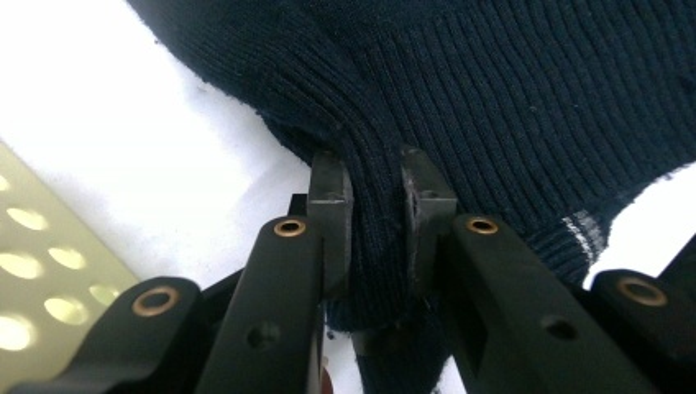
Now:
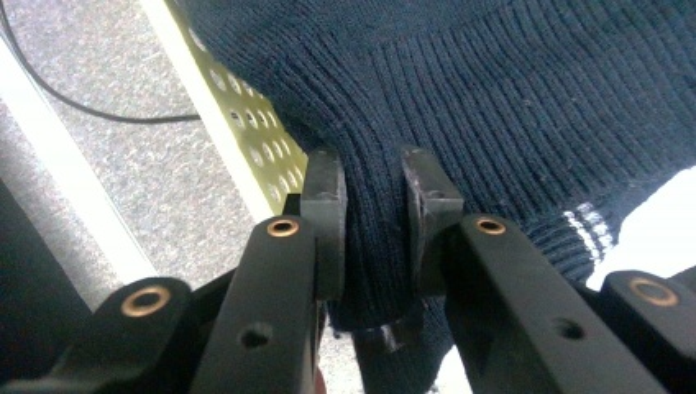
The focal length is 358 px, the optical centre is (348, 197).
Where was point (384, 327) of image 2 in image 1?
moved
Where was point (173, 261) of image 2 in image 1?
out of view
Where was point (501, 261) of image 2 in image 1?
on the gripper
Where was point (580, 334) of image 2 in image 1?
on the gripper
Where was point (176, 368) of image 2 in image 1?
on the gripper
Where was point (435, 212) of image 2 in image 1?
moved
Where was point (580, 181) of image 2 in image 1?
moved
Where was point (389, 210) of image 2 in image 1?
moved
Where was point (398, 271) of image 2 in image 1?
moved
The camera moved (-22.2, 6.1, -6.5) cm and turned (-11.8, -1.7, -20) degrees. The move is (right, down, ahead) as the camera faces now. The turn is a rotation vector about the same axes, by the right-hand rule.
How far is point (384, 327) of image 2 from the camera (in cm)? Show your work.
In image 1: it moved, so can't triangulate
Depth by eye ≈ 9.6 cm
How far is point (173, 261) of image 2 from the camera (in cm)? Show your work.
In image 1: out of view, so can't triangulate
Depth by eye ≈ 89.2 cm
